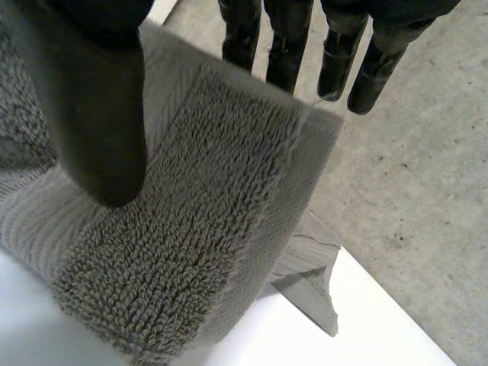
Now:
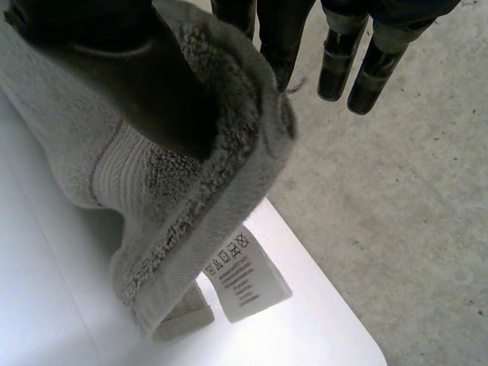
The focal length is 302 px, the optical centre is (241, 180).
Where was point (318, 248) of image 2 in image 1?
[469, 351]
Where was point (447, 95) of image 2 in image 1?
out of view
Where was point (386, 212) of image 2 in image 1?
out of view
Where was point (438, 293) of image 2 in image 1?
out of view
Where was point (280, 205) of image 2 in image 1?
[384, 275]
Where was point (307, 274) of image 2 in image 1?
out of view
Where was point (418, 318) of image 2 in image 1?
out of view
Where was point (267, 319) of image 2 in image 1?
out of view
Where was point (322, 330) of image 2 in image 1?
out of view
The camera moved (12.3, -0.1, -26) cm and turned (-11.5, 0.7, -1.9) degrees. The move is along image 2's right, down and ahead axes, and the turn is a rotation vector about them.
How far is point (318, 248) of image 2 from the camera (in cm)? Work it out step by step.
Same point in image 1: (469, 351)
Lens distortion: small
Without the rotation = (469, 351) rotated by (11.5, -0.7, 1.9) degrees = (440, 284)
Disparity in x = 440 - 318 = 122 px
Pixels from centre = 440 - 241 = 199 px
Depth = (focal length * move right - pixels from centre * move ahead) / disparity = (302 * 12.3 - 199 * (-26)) / 122 = (3714.6 - (-5174)) / 122 = 8888.6 / 122 = 72.9 cm
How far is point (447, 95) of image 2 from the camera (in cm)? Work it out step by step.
Same point in image 1: out of view, so can't triangulate
Depth ~ 58.0 cm
